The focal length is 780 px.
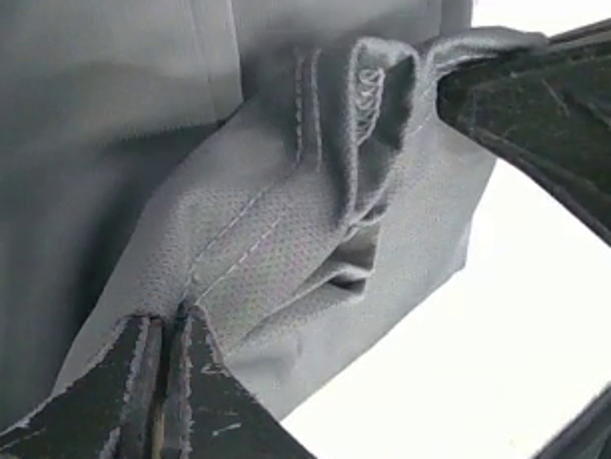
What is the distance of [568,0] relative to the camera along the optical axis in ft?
1.04

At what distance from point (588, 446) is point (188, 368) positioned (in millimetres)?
406

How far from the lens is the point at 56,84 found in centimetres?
17.9

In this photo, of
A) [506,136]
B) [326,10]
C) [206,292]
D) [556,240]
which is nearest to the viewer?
[206,292]

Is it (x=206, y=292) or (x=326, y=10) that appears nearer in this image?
(x=206, y=292)

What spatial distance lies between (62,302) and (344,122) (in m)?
0.09

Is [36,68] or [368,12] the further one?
[368,12]

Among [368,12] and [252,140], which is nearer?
[252,140]

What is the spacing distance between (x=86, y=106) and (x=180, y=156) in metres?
0.03

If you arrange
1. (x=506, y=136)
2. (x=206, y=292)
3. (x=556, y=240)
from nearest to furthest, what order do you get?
(x=206, y=292) < (x=506, y=136) < (x=556, y=240)

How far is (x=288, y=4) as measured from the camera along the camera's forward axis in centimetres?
22.0

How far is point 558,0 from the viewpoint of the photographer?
311 millimetres

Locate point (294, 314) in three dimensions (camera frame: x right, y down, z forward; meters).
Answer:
(-0.003, 0.018, 0.165)

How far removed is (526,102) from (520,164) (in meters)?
0.02

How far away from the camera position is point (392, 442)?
33.4 cm

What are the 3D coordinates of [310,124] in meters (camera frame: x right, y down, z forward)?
(0.001, -0.022, 0.167)

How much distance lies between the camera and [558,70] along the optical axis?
0.623ft

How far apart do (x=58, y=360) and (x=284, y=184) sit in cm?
8.6

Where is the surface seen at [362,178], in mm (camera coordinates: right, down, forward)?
(12, -11, 167)

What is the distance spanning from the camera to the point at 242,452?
80mm

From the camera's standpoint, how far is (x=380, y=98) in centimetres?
17.3

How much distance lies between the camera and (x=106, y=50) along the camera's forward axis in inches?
7.29

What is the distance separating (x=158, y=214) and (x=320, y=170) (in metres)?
0.04
